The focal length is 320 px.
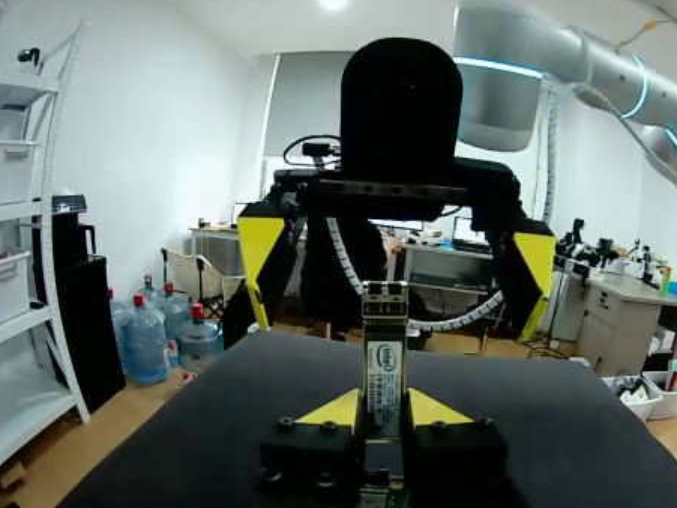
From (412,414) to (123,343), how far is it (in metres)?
1.858

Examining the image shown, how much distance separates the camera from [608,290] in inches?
52.53

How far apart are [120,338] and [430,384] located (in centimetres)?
169.4

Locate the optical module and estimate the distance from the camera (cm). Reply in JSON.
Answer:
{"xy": [383, 358], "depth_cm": 10.8}

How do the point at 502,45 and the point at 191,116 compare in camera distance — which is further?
the point at 191,116

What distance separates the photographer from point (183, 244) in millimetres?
2502

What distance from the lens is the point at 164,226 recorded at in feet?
7.329

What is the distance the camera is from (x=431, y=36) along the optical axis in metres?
2.158

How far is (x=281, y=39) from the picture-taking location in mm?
2496

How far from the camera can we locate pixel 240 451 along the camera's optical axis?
0.281 meters

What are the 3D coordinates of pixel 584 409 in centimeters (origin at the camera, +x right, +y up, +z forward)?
(36.8, -23.6, 32.8)

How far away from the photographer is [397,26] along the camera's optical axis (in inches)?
82.53

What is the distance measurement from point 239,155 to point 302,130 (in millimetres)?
740

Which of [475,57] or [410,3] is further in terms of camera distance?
[410,3]

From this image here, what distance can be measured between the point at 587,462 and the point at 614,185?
3263 millimetres

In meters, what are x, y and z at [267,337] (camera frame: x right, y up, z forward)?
(-0.138, -0.157, 0.581)

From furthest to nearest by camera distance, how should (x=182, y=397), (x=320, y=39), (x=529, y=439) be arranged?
(x=320, y=39) → (x=182, y=397) → (x=529, y=439)

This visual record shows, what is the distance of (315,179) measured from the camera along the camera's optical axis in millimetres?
172
